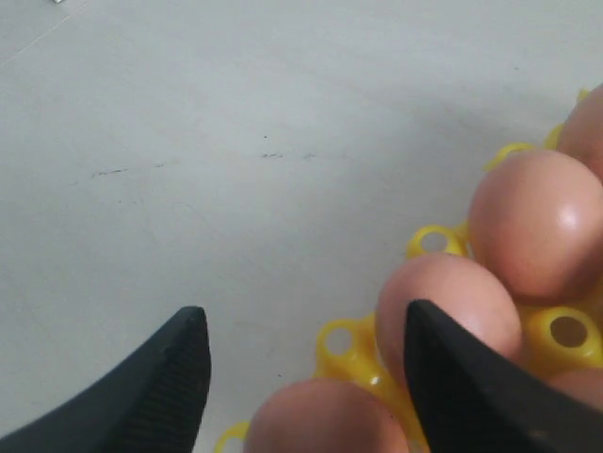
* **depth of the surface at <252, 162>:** 0.29 m
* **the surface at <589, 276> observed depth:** 0.14 m
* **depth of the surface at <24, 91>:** 0.43 m
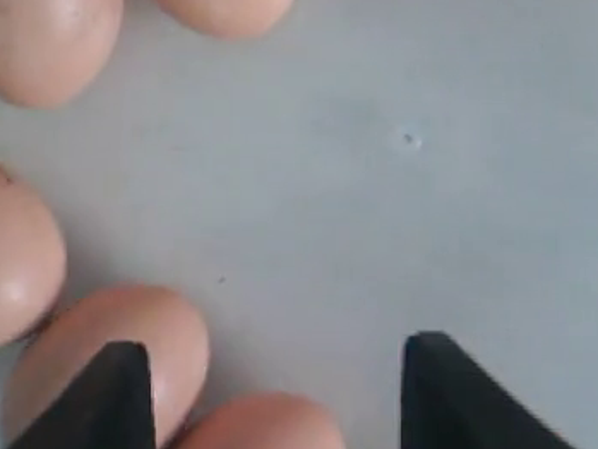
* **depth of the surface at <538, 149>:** 0.23 m
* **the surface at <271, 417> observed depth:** 0.20 m
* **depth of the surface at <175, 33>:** 0.23 m
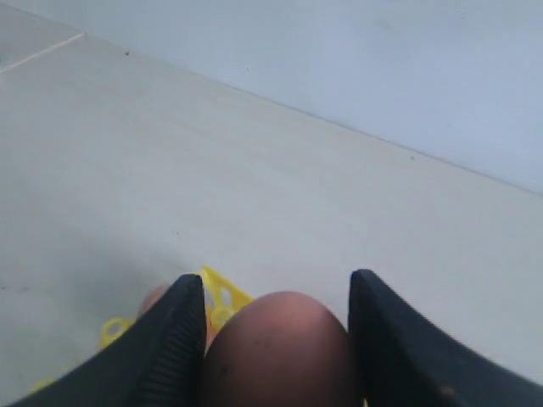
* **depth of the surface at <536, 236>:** 0.37 m
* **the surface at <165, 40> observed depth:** 0.60 m
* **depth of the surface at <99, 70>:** 0.62 m
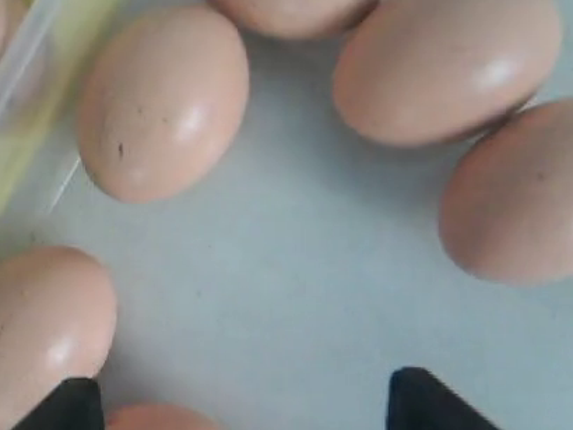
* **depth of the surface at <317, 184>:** 0.22 m
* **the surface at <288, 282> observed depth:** 0.21 m
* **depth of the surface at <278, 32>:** 0.18 m
